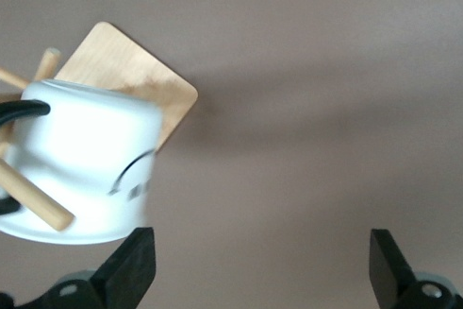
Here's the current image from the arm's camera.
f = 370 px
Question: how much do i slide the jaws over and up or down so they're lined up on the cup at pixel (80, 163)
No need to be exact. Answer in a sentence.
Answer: Pointing the fingers straight at the cup at pixel (80, 163) calls for a shift of 4 in left and 1 in up.

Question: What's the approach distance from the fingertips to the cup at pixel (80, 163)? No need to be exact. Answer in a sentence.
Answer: The along-axis distance from the fingertips to the cup at pixel (80, 163) works out to 2 in.

